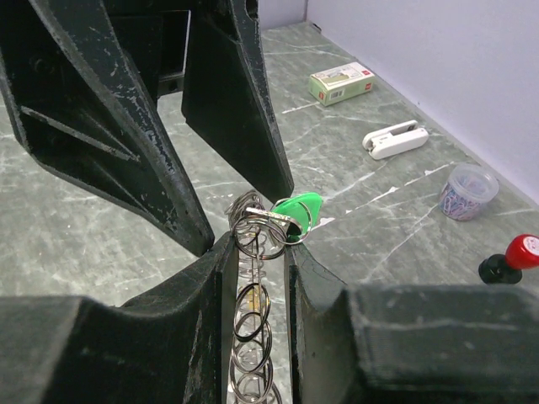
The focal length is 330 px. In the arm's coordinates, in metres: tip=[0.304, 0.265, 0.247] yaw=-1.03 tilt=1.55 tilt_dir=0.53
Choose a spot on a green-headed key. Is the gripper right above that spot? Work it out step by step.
Green-headed key: pixel (296, 209)
Spot straight below the gripper: (268, 237)
Error right in the picture ≈ 0.011 m
Error up in the picture ≈ -0.001 m
Picture right, in the arm's axes = (cos(yaw), sin(yaw)) = (cos(-1.03), sin(-1.03)) = (0.515, -0.857)
Picture up, in the arm's axes = (-sin(yaw), cos(yaw)) = (0.857, 0.515)
Move = error right * picture right + error up * picture up = 0.011 * (0.515, -0.857) + (-0.001) * (0.857, 0.515) = (0.005, -0.010) m
Target = tip + move = (0.304, 0.265) + (0.005, -0.010) = (0.309, 0.255) m
Length of the move = sqrt(0.005^2 + (-0.010)^2) = 0.011 m
Lined up (within 0.02 m)? 0.011 < 0.02, so yes
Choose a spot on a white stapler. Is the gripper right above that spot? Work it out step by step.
White stapler: pixel (396, 140)
Spot straight below the gripper: (268, 237)
Error right in the picture ≈ 0.200 m
Error up in the picture ≈ 0.308 m
Picture right, in the arm's axes = (cos(yaw), sin(yaw)) = (cos(-1.03), sin(-1.03)) = (0.515, -0.857)
Picture up, in the arm's axes = (-sin(yaw), cos(yaw)) = (0.857, 0.515)
Move = error right * picture right + error up * picture up = 0.200 * (0.515, -0.857) + 0.308 * (0.857, 0.515) = (0.367, -0.013) m
Target = tip + move = (0.304, 0.265) + (0.367, -0.013) = (0.671, 0.252) m
Length of the move = sqrt(0.367^2 + (-0.013)^2) = 0.367 m
Lined up (within 0.02 m)? 0.367 >= 0.02, so no
